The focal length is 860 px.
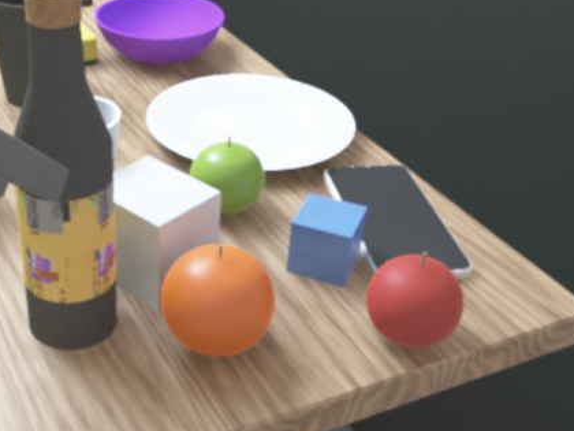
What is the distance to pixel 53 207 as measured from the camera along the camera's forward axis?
48.8 cm

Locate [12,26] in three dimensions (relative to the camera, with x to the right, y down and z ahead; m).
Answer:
(-0.251, -0.174, 0.770)

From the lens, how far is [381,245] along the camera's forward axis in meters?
0.669

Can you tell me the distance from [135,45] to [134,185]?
1.135 ft

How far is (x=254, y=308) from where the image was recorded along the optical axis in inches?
20.75

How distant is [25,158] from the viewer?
38.4cm

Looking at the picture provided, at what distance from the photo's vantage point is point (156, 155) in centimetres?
77.3

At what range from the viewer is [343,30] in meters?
1.397

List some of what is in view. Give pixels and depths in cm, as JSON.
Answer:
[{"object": "bowl", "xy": [159, 23], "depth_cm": 100.2}, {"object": "box", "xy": [159, 225], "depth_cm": 55.0}, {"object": "phone", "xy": [397, 216], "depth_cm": 70.5}]

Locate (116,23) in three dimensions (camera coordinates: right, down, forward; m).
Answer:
(-0.195, -0.220, 0.974)

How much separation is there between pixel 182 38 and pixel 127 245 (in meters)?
0.373

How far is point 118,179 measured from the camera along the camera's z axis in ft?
1.943

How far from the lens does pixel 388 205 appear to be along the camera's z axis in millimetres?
718

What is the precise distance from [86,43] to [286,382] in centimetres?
51.1

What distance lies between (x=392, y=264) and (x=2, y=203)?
1.065 ft
